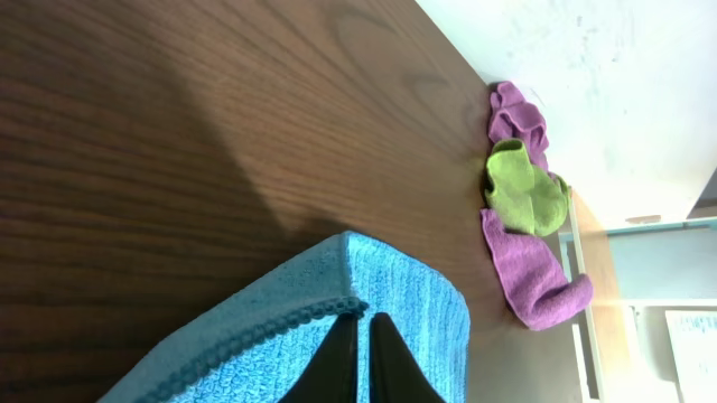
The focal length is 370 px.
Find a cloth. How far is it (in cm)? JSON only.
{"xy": [546, 300], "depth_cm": 45.3}
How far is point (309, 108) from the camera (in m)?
0.213
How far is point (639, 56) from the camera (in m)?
0.514
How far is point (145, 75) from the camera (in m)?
0.139
